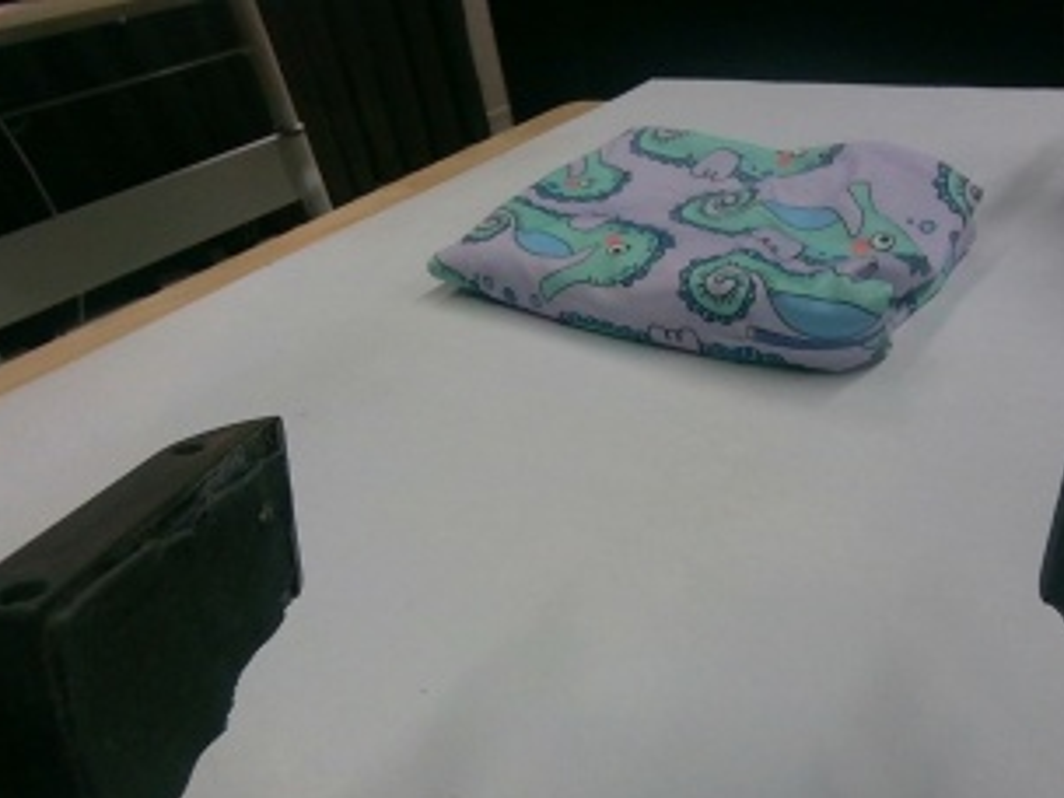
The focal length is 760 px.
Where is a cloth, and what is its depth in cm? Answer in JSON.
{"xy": [715, 246], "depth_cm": 31.1}
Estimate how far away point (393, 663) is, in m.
0.20
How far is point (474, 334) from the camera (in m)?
0.35
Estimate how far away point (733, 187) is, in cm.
36.3
